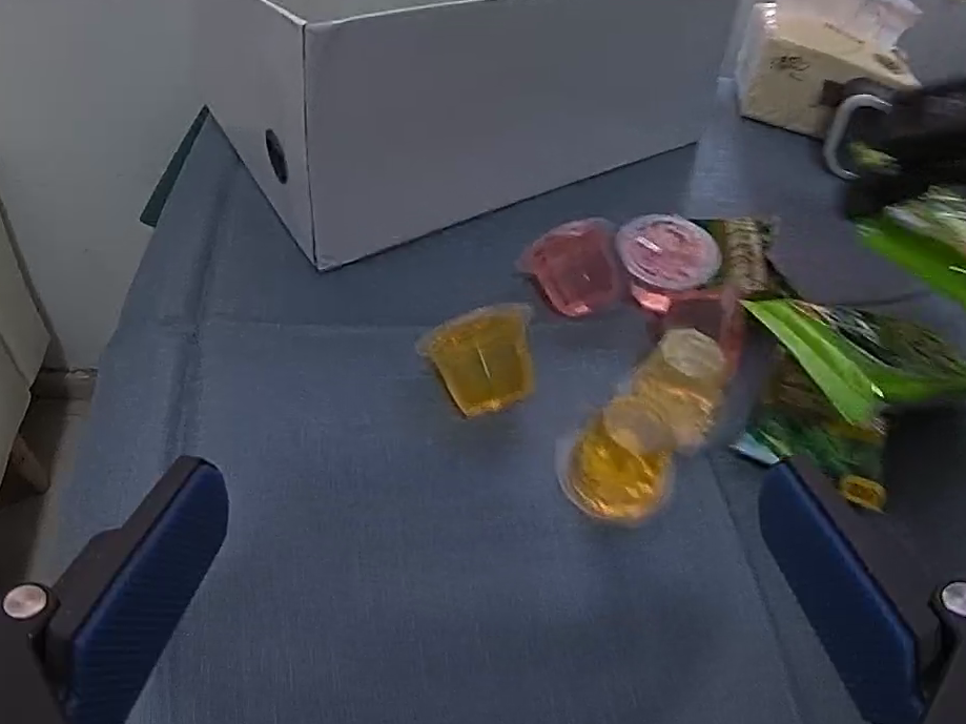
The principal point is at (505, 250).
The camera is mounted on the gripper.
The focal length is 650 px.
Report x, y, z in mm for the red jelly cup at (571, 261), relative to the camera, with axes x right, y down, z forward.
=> 32, -6, 290
